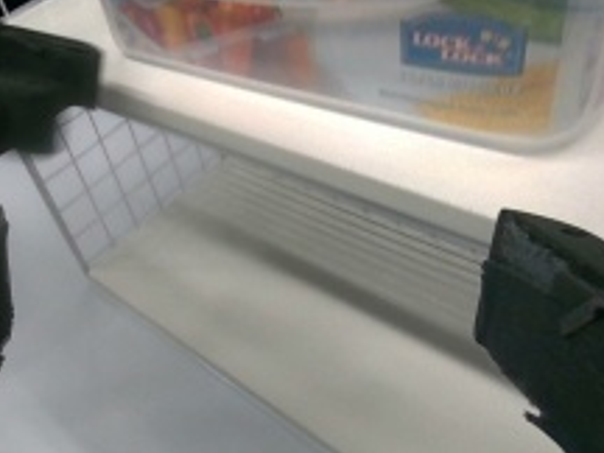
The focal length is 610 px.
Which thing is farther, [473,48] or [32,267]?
[32,267]

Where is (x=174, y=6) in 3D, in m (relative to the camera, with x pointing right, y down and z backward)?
(-0.042, -0.074, -0.198)

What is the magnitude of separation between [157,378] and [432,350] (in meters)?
0.16

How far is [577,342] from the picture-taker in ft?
0.27

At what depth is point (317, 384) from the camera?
1.119ft

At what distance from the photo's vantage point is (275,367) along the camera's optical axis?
35.1 centimetres

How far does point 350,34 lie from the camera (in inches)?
6.60

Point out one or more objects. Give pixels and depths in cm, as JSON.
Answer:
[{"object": "label", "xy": [462, 46], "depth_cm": 15.4}]

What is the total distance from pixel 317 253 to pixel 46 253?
22.0 centimetres

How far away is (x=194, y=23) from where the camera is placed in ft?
0.65

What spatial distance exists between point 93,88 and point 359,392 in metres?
0.21

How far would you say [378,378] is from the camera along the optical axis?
33.9 cm

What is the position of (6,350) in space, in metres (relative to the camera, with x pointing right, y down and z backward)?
(-0.204, 0.087, -0.395)

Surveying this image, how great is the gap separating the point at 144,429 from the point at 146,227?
0.16m

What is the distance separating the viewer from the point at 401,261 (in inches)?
15.68

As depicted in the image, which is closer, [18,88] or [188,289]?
[18,88]

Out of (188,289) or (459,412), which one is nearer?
(459,412)

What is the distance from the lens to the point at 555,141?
0.17 m
